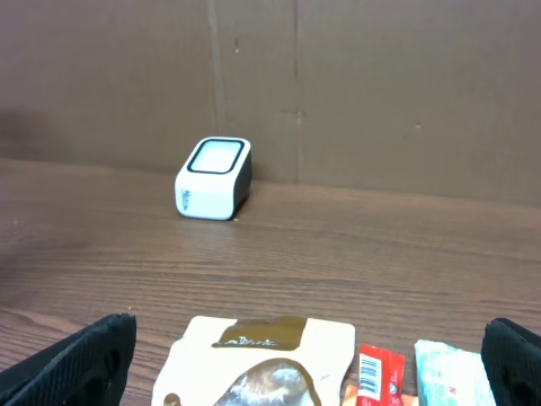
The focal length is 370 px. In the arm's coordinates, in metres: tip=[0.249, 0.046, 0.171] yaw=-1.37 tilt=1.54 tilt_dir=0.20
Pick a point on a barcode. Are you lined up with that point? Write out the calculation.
Barcode: at (372, 369)
Going straight down, the gripper lands: below the picture
Offset right in the picture ~ 0.044 m
Offset up in the picture ~ 0.107 m
Picture right, in the arm's axes = (cos(yaw), sin(yaw)) = (cos(-1.37), sin(-1.37)) = (0.199, -0.980)
Picture up, in the arm's axes = (-sin(yaw), cos(yaw)) = (0.980, 0.199)
Move = offset right * picture right + offset up * picture up = 0.044 * (0.199, -0.980) + 0.107 * (0.980, 0.199) = (0.114, -0.022) m
New position = tip + move = (0.249, 0.046) + (0.114, -0.022) = (0.363, 0.024) m
Length of the move = sqrt(0.114**2 + (-0.022)**2) = 0.116 m
Lined up (within 0.02 m)? 0.116 >= 0.02, so no
